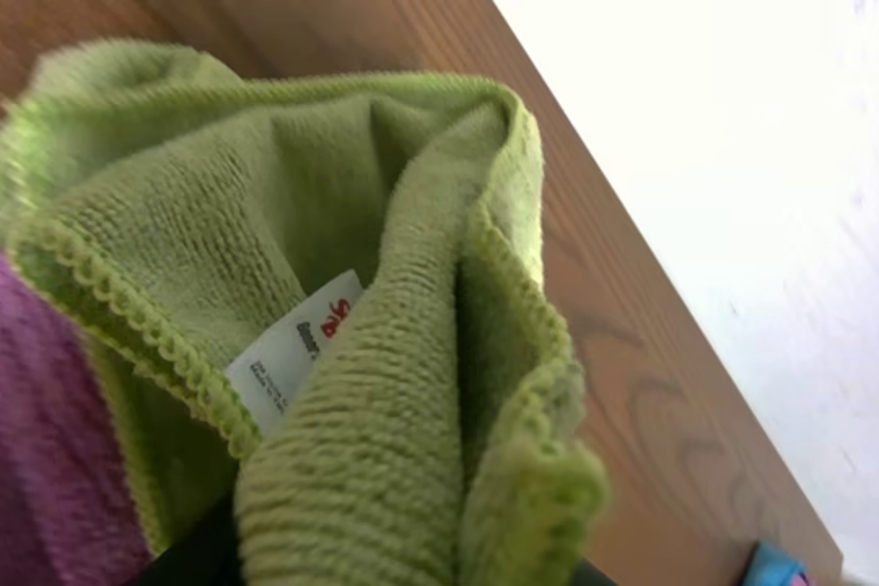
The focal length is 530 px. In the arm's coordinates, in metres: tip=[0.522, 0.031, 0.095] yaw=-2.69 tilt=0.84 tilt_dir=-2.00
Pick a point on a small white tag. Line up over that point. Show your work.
Small white tag: pixel (266, 373)
Going straight down, the gripper lands at: (165, 402)
Offset right in the picture ≈ -0.013 m, ignoring height (the point only appears right of the landing spot because of the viewpoint)
Offset up in the picture ≈ 0.019 m
Picture right, in the arm's axes = (cos(yaw), sin(yaw)) = (cos(-2.69), sin(-2.69)) = (-0.900, -0.436)
Picture up, in the arm's axes = (-sin(yaw), cos(yaw)) = (0.436, -0.900)
Move = offset right · picture right + offset up · picture up = -0.013 · (-0.900, -0.436) + 0.019 · (0.436, -0.900) = (0.020, -0.011) m
Goal = tip + move = (0.522, 0.031) + (0.020, -0.011) = (0.542, 0.020) m
Length of the move = √(0.020² + (-0.011)²) = 0.023 m
Lined up already (within 0.02 m)? 0.023 ≥ 0.02, so no
